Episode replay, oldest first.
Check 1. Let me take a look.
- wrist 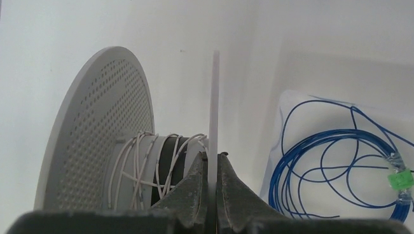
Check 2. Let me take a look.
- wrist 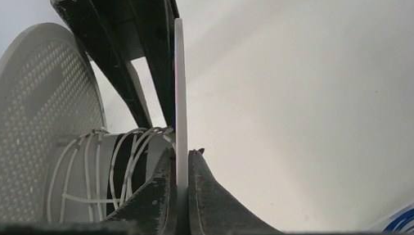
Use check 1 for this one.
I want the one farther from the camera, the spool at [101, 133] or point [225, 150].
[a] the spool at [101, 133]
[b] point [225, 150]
[b] point [225, 150]
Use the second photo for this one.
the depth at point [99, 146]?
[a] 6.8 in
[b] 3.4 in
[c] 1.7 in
[a] 6.8 in
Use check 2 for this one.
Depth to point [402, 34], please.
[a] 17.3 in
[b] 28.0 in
[a] 17.3 in
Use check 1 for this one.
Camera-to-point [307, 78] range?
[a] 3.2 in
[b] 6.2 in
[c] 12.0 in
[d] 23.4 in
[c] 12.0 in
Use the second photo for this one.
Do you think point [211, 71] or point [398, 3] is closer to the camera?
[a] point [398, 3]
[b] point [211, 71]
[a] point [398, 3]
